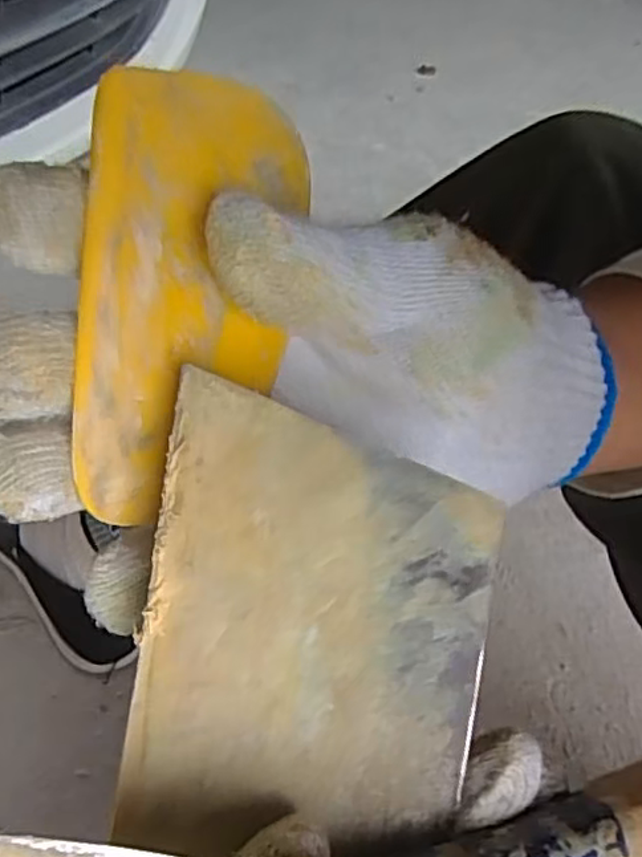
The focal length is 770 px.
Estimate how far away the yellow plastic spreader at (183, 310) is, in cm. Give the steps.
Opposite edges: (194, 72), (152, 524)
Real span ≈ 10.6 cm
Span in pixels = √((194 − 152)² + (524 − 72)²) = 454 px
Distance from the camera = focal length × real span ÷ span in pixels = 770 × 10.6 ÷ 454 = 18.0 cm
